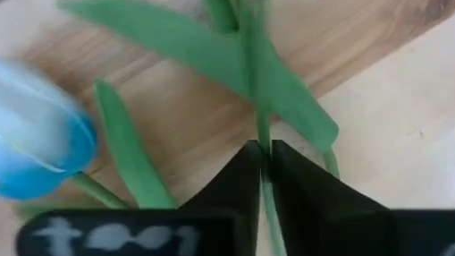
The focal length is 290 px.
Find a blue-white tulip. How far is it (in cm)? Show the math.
Pixel: (15, 132)
Opposite edges: (25, 68), (25, 200)
Apparent span = 200 - 68 = 132 px
Physical span ≈ 4.5 cm
Distance from the camera = focal length · physical span / apparent span = 290 · 4.5 / 132 = 9.9 cm
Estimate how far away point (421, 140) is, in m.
0.124
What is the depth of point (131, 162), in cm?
11.3
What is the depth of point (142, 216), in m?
0.035
